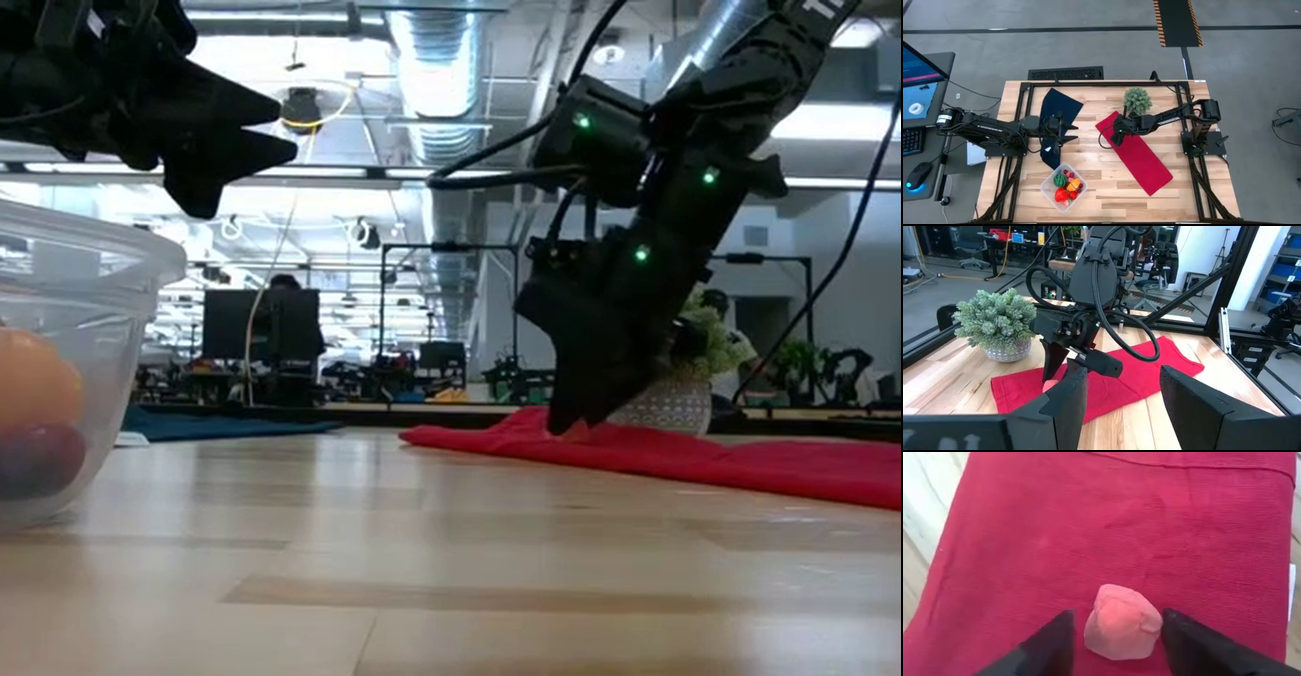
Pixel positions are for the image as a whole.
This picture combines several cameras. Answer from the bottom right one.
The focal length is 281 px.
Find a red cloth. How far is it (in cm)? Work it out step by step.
Position in the image: (1100, 518)
Opposite edges: (934, 558), (1289, 589)
Apparent size = sqrt((1289 - 934)^2 + (589 - 558)^2) = 356 px
Actual size ≈ 14.3 cm
Distance = focal length * actual size / apparent size = 281 * 14.3 / 356 = 11.3 cm
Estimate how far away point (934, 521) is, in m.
0.130
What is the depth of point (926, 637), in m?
0.111
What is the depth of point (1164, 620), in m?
0.096
